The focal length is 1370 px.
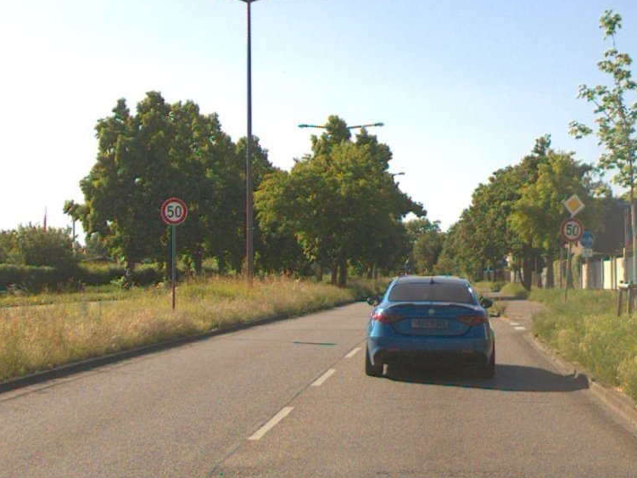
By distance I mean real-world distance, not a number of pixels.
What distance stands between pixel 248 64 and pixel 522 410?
41062mm

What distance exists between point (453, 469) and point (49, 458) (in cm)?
328

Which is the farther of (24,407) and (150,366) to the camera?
(150,366)

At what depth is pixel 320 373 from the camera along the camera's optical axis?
66.1ft

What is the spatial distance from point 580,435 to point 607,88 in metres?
13.5

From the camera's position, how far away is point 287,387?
17.8 meters

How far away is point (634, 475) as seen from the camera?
34.1 feet

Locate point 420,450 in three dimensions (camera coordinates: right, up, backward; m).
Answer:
(0.88, -1.74, -11.77)

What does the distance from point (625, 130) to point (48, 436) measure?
15518mm

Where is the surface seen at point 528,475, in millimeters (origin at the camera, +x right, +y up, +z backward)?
(1587, -1707, -10260)

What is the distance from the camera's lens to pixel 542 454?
455 inches

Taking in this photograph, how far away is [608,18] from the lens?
25339 mm

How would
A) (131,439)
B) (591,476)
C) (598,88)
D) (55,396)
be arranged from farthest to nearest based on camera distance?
(598,88) > (55,396) > (131,439) > (591,476)

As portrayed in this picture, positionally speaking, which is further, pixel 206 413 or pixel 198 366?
pixel 198 366

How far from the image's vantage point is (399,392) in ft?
57.1

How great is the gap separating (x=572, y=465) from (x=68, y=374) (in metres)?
10.8

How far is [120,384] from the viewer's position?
1848 cm

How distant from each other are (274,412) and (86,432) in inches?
98.5

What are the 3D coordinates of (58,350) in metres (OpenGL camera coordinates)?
(-3.82, -1.58, -20.61)

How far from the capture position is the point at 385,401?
637 inches

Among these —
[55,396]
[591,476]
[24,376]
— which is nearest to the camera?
[591,476]

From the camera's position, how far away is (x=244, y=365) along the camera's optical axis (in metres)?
22.0

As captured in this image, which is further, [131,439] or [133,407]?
[133,407]
